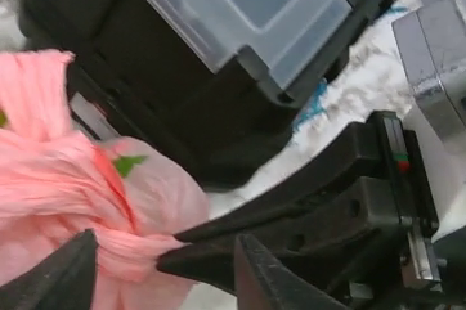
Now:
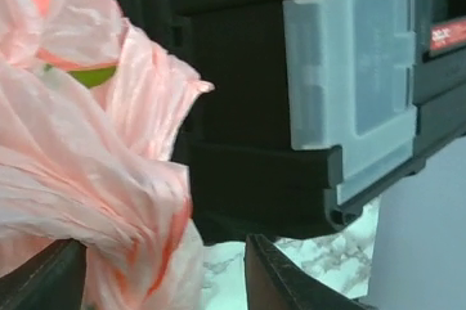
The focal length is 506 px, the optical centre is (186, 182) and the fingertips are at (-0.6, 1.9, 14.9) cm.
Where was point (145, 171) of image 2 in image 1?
[52, 148]
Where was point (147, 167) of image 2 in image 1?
[52, 145]
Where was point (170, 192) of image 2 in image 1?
[77, 150]
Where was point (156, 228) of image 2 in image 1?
[88, 176]
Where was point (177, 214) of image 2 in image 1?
[93, 160]
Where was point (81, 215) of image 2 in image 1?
[30, 192]
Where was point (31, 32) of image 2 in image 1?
out of view
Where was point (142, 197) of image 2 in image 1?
[62, 163]
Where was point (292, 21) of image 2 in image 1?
out of view
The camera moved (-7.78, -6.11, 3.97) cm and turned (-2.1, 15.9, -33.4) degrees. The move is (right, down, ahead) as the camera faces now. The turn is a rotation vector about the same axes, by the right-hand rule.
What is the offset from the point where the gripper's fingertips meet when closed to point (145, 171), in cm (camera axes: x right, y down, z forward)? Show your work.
Match in image 1: (52, 148)
Lens distortion: small
Corrected for the turn = (52, 148) rotated by (2.1, -15.9, 33.4) degrees = (-53, 6)
Disparity in x = -53 - 145 = -198 px
Pixels from centre = -53 - 186 = -239 px
Depth = (focal length * move right - pixels from centre * move ahead) / disparity = (506 * (-7.78) - (-239) * 3.97) / (-198) = (-3936.68 - (-948.83)) / (-198) = -2987.85 / (-198) = 15.1 cm
Right of the camera = (x - centre x) * depth / focal length = (145 - 186) * 15.1 / 506 = -1.2 cm
Down from the camera = (y - centre y) * depth / focal length = (171 - 182) * 15.1 / 506 = -0.3 cm
From the fingertips = (right, down, depth) - fingertips = (-1.2, -0.3, 15.1) - (-0.6, 1.9, 14.9) = (-0.6, -2.2, 0.2) cm
Between the fingers? no
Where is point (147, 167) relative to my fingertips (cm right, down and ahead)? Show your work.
Match in image 1: (52, 145)
Lens distortion: small
Corrected for the turn = (52, 145) rotated by (2.1, -15.9, 33.4) degrees = (-52, 3)
Disparity in x = -52 - 147 = -199 px
Pixels from centre = -52 - 186 = -238 px
Depth = (focal length * move right - pixels from centre * move ahead) / disparity = (506 * (-7.78) - (-238) * 3.97) / (-199) = (-3936.68 - (-944.86)) / (-199) = -2991.82 / (-199) = 15.0 cm
Right of the camera = (x - centre x) * depth / focal length = (147 - 186) * 15.0 / 506 = -1.2 cm
Down from the camera = (y - centre y) * depth / focal length = (167 - 182) * 15.0 / 506 = -0.4 cm
From the fingertips = (right, down, depth) - fingertips = (-1.2, -0.4, 15.0) - (-0.6, 1.9, 14.9) = (-0.6, -2.3, 0.1) cm
Between the fingers? no
